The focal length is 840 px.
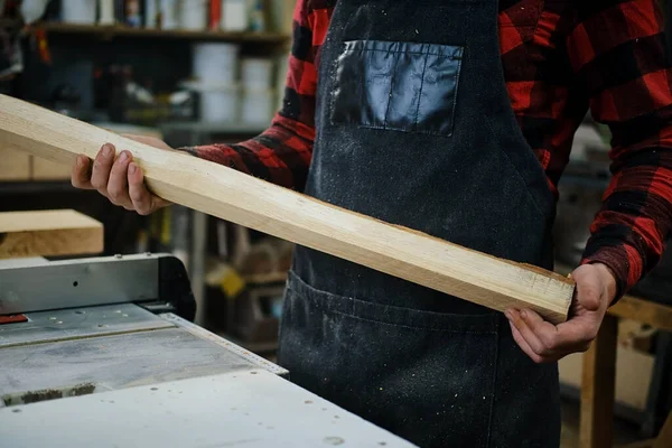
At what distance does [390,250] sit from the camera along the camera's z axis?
105cm

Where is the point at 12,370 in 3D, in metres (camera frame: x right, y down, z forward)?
(-0.39, 0.17, 1.00)

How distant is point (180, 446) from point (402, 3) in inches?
30.2

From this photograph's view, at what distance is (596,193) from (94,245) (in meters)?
2.21

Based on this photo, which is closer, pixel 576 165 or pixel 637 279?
pixel 637 279

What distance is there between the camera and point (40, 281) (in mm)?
1257

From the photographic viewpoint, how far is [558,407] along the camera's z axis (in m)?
1.35

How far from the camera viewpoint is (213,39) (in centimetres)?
402

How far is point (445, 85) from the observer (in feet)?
4.04

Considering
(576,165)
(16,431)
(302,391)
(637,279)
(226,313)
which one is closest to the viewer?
(16,431)

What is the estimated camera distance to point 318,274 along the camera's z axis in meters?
1.35

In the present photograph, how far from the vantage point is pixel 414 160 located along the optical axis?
125 cm

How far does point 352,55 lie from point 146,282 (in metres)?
0.49

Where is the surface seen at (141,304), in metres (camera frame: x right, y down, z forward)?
(-0.31, 0.13, 1.34)

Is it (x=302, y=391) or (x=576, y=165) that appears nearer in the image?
(x=302, y=391)

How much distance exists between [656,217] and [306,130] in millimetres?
646

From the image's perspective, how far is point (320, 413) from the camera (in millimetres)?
887

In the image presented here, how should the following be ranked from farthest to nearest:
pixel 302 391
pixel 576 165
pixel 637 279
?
pixel 576 165, pixel 637 279, pixel 302 391

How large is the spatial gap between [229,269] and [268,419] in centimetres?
294

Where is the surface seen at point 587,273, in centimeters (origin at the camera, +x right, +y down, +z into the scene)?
(32, 6, 107)

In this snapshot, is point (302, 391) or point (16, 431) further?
point (302, 391)

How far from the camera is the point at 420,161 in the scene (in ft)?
4.08

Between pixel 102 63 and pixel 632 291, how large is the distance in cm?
268
